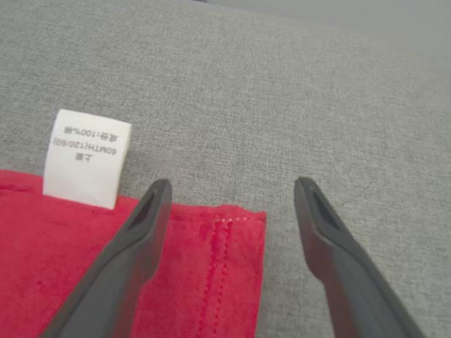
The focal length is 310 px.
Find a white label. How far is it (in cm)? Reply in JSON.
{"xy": [86, 157], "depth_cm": 10.2}
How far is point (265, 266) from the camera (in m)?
0.110
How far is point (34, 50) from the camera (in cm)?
16.3
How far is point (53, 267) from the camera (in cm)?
9.6
